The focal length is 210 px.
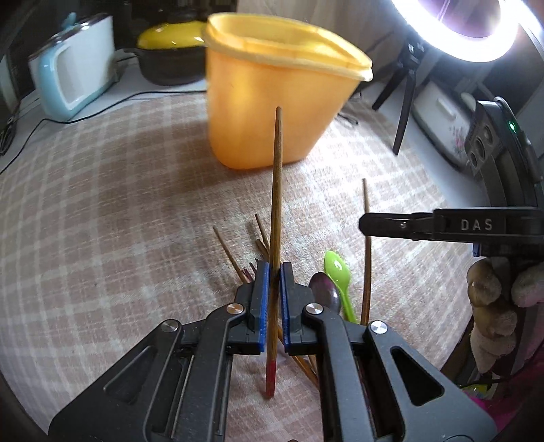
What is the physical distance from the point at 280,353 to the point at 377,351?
0.406 feet

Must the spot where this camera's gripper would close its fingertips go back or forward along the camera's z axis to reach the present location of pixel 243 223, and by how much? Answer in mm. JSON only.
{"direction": "forward", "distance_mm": 62}

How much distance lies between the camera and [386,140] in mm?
332

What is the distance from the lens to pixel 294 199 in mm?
218

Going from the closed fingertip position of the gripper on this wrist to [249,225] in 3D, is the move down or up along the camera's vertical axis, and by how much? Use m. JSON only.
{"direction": "up", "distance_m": 0.025}

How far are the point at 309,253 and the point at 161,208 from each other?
0.147 metres

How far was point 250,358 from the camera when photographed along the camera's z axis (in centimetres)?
14.1

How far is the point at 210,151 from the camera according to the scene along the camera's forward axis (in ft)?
0.718

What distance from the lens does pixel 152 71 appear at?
225 mm

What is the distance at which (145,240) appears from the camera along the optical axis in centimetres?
16.0

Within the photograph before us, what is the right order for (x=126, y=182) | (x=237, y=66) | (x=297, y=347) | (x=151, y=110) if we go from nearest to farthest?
(x=297, y=347) → (x=237, y=66) → (x=126, y=182) → (x=151, y=110)

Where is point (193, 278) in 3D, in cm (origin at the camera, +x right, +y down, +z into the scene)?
(-6.5, 5.2, 15.9)

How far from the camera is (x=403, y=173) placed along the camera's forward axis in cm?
30.0

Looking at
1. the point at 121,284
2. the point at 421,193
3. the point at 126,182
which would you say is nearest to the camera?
the point at 121,284

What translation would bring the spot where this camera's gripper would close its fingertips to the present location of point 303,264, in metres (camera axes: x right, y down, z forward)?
(0.029, 0.011, 0.059)

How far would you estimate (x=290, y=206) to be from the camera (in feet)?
0.699

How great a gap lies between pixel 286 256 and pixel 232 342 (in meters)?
0.128

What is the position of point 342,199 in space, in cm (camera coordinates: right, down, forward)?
(8.2, -1.8, 23.6)

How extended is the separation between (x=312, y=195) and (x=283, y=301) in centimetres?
16.0

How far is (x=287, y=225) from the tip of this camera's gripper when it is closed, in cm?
7.8

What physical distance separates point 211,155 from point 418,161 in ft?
1.248

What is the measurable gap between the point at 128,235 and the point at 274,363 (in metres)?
0.160

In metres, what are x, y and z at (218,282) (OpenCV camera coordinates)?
(-0.045, 0.056, 0.163)

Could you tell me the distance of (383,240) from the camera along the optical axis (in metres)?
0.226

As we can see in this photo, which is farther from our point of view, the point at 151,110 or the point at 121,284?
the point at 151,110

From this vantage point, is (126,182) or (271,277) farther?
(126,182)

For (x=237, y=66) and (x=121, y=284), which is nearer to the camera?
(x=237, y=66)
